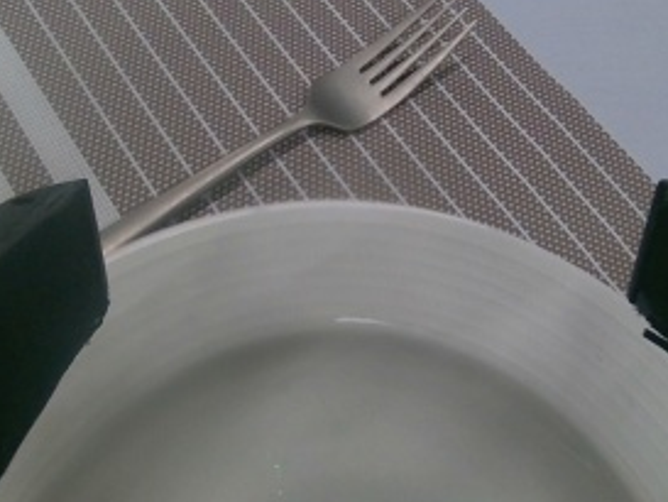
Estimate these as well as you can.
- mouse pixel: not in the image
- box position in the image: not in this picture
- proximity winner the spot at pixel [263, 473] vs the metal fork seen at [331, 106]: the spot at pixel [263, 473]
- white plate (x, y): [365, 419]
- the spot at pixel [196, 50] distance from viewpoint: 18.1 centimetres
